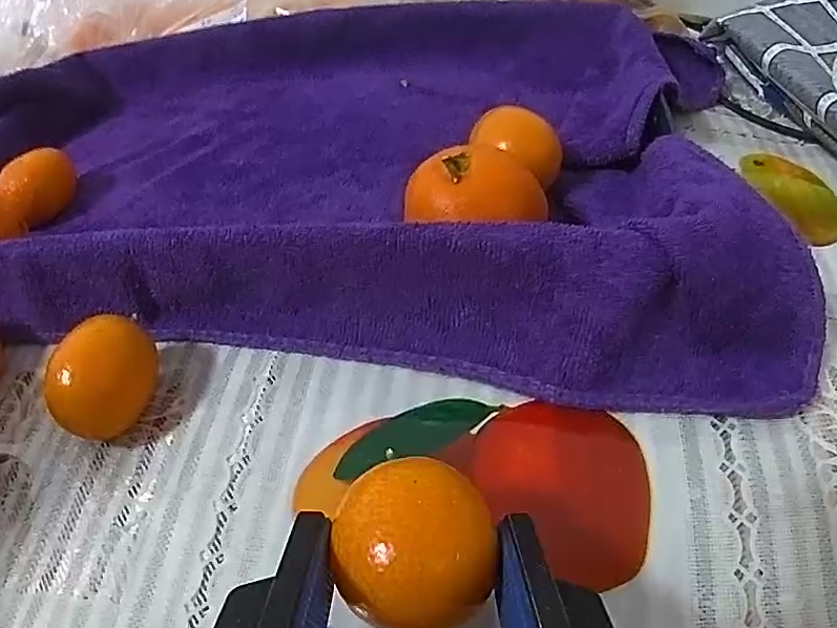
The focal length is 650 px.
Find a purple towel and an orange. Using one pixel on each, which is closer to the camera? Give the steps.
Purple towel: at (246, 162), depth ≈ 26.2 cm
Orange: at (415, 555), depth ≈ 9.9 cm
Depths: 9.9 < 26.2
Closer: orange
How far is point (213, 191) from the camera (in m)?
0.249
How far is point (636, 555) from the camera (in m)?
0.131
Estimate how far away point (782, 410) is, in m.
0.146
